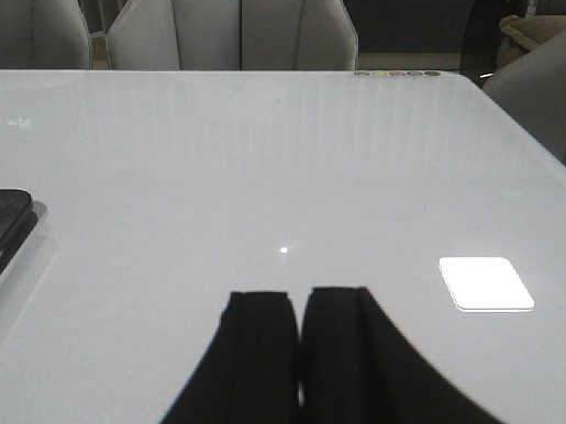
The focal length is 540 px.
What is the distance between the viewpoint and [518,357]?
0.355 meters

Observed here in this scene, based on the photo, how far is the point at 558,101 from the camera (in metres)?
0.754

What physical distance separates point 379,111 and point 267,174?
235 mm

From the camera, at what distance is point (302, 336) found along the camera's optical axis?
102 mm

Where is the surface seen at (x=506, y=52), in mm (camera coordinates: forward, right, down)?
(1591, 663, -475)

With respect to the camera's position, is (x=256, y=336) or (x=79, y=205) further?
(x=79, y=205)

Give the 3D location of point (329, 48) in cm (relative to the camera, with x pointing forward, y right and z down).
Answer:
(101.7, 8.8, -31.1)

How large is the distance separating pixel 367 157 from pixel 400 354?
528mm

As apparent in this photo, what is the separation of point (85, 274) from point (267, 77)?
502 millimetres

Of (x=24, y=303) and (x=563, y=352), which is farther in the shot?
(x=24, y=303)

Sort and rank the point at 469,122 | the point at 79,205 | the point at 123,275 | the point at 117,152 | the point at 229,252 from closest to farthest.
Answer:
the point at 123,275 → the point at 229,252 → the point at 79,205 → the point at 117,152 → the point at 469,122

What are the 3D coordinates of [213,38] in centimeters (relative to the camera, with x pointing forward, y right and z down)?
(110.5, -14.3, -35.8)

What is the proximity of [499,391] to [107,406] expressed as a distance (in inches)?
9.04

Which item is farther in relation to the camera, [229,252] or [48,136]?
[48,136]

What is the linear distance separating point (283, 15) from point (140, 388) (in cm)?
90.1

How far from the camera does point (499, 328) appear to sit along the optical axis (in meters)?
0.378

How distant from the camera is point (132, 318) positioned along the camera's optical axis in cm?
37.7

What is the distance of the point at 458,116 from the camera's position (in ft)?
2.327

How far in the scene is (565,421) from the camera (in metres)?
0.315

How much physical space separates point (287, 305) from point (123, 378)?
26.3cm

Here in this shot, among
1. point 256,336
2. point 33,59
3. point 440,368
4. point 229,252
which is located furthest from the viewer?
point 33,59

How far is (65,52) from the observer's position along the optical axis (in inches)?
39.98

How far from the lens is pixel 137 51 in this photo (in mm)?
1039
